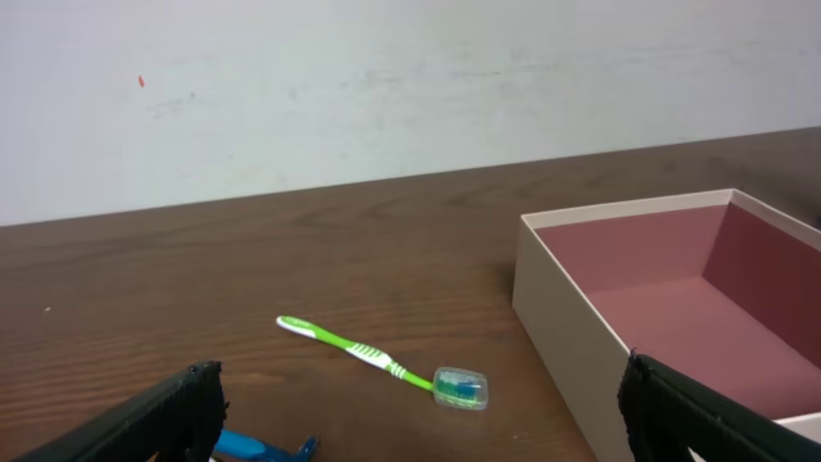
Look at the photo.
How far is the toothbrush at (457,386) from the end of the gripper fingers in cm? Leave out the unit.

19.7

